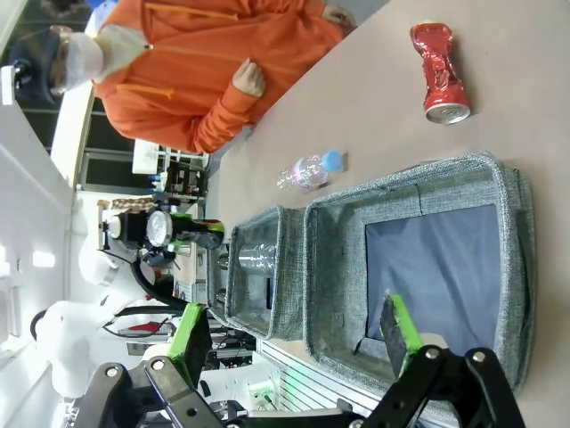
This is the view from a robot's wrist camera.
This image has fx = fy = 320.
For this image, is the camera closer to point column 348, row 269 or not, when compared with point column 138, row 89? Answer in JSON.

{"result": true}

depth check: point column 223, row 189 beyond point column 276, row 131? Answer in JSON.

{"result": true}

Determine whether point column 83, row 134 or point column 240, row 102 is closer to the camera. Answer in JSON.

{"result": "point column 240, row 102"}

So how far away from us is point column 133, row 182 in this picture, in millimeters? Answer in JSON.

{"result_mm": 5182}

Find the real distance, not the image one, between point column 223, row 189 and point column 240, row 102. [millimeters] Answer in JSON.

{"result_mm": 454}

